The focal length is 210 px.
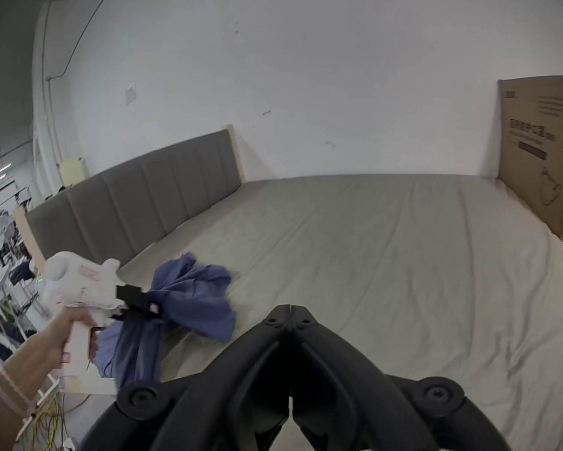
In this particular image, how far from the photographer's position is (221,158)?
114.4 centimetres

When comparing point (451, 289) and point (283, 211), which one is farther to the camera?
point (283, 211)

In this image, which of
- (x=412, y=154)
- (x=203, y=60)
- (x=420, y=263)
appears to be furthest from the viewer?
(x=203, y=60)

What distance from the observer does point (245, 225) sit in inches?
30.01

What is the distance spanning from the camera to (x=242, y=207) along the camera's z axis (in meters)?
0.948

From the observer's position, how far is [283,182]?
1158 millimetres

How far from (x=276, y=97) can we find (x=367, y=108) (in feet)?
1.604

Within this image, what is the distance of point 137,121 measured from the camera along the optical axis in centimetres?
153.7

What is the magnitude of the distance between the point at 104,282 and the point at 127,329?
90 mm

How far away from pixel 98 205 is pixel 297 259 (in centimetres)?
70.1

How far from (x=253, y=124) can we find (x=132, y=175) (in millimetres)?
742

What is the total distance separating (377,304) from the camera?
0.352 meters

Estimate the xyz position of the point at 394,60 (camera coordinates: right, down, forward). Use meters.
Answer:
(0.516, -0.754, 0.701)

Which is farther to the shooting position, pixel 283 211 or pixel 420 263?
pixel 283 211

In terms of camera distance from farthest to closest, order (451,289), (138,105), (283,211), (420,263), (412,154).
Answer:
(138,105) → (412,154) → (283,211) → (420,263) → (451,289)

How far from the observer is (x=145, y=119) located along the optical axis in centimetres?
148.6

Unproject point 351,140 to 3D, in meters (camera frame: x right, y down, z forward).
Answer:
(0.350, -0.428, 0.991)

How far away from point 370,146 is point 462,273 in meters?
0.800

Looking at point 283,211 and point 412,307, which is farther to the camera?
point 283,211

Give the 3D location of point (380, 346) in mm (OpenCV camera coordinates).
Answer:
(152, 190, 277)

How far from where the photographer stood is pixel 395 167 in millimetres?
954

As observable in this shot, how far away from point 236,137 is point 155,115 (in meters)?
0.856

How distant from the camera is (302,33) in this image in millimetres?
787
